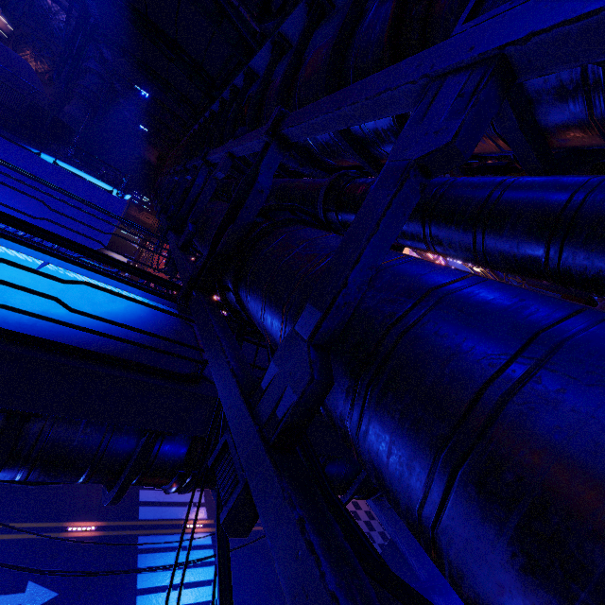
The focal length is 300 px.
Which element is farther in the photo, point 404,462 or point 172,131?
point 172,131

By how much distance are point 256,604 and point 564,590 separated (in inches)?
784

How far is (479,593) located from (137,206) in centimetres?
4800

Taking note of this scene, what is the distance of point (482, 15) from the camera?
54.4 inches

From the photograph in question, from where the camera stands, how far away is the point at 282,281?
251 cm

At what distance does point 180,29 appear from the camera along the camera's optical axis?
8.37 meters

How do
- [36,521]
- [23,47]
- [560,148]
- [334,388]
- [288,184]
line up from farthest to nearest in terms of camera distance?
[23,47] > [36,521] > [288,184] > [560,148] > [334,388]

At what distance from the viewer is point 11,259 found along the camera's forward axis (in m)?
5.32

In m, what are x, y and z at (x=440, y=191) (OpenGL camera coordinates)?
(1.16, 0.93, -2.53)

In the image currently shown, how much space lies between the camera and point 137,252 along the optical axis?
58219 millimetres

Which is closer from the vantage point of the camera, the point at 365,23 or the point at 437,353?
the point at 437,353

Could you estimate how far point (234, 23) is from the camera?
6.17 m

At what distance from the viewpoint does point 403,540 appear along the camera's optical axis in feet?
37.3

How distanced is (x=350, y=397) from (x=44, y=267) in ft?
22.0

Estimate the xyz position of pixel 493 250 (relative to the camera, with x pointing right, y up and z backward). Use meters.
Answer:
(1.36, 0.37, -2.14)

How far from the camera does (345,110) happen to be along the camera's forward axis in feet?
7.33

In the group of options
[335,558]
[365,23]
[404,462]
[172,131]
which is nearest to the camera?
[335,558]

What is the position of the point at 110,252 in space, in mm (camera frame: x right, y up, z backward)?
(-35493, 9157, -55812)

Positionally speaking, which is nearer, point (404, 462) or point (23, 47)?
point (404, 462)

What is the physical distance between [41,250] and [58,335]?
1431 mm

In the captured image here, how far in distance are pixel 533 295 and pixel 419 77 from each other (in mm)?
1253

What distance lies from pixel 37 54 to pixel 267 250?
165 ft

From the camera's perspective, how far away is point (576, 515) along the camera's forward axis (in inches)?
30.6
